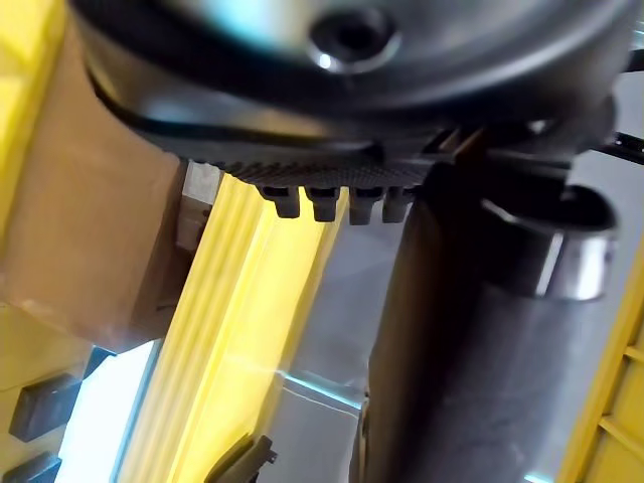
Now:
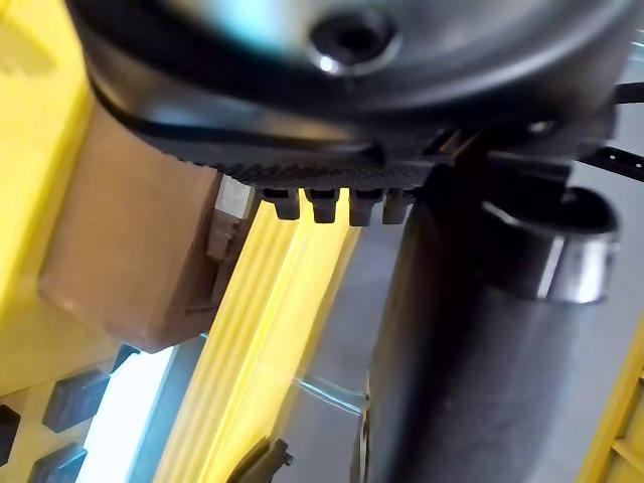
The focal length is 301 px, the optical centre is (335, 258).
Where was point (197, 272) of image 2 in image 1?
[167, 264]
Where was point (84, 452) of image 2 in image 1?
[58, 461]
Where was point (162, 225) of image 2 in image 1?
[125, 215]
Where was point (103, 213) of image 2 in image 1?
[59, 204]
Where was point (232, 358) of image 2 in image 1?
[196, 351]
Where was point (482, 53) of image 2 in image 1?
on the gripper
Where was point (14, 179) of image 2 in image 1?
out of view
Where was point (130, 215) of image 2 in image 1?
[88, 205]
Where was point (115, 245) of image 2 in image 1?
[73, 237]
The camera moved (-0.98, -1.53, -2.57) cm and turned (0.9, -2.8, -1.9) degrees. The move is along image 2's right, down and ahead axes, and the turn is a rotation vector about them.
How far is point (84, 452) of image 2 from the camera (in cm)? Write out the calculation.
Match in image 1: (58, 461)
Lens distortion: small
With the camera's turn undone = (58, 461) rotated by (-0.9, 2.8, 1.9) degrees = (75, 450)
Parallax in x = 75 - 84 = -9 px, too small to triangulate
Depth by eye ≈ 86.5 cm
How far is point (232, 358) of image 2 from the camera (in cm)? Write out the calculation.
Match in image 1: (196, 351)
Lens distortion: small
With the camera's turn undone = (196, 351) rotated by (-0.9, 2.8, 1.9) degrees = (210, 350)
Parallax in x = 210 - 232 = -22 px
Pixels from centre = 210 - 335 = -125 px
Depth = (focal length * move right - pixels from centre * move ahead) / parallax = (301 * (-0.98) - (-125) * (-2.57)) / (-22) = (-294.98 - 321.25) / (-22) = -616.23 / (-22) = 28.0 cm
